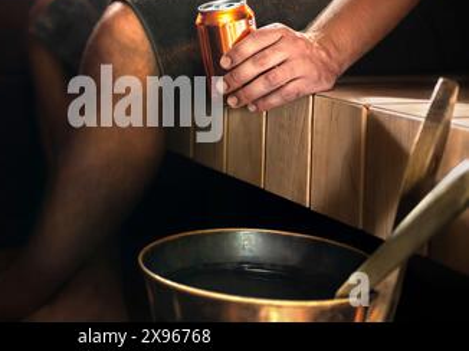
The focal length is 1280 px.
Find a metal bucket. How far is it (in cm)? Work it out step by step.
Position in the image: (251, 278)
Endpoints: (144, 272), (343, 281)
Span in pixels = √((343 - 144)² + (281 - 272)²) = 199 px
Physical span ≈ 21.8 cm
Depth = focal length × physical span / span in pixels = 1280 × 21.8 / 199 = 140.2 cm
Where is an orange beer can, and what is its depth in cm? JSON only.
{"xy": [222, 29], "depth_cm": 162.1}
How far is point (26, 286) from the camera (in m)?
1.890
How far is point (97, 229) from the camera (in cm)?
184.7
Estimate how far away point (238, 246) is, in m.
1.440
